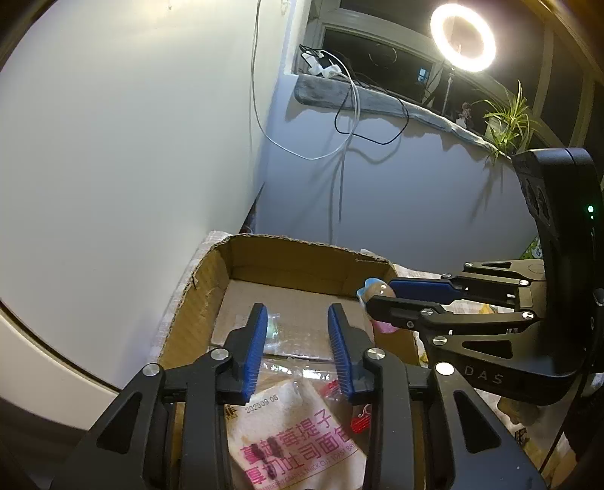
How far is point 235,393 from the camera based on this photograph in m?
0.06

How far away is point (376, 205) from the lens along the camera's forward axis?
2.194 feet

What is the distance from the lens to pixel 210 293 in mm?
189

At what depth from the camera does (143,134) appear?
122 mm

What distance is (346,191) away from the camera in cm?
65.4

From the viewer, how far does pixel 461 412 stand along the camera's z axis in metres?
0.04

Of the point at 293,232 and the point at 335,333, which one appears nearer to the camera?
the point at 335,333

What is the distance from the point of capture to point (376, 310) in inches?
5.78

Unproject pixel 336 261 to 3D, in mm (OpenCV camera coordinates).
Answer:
(36, 11, 215)

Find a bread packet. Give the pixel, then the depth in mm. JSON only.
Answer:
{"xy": [291, 447], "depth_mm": 103}

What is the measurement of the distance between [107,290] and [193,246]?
15.0cm

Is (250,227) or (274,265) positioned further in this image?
(250,227)

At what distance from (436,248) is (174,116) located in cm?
85.5

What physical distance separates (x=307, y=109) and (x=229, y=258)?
0.47 meters

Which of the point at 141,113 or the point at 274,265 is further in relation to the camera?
the point at 274,265

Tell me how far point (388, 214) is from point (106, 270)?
71.1 centimetres

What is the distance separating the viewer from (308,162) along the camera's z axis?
2.005ft

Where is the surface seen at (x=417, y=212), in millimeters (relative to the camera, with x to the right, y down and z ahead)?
(379, -120, 659)
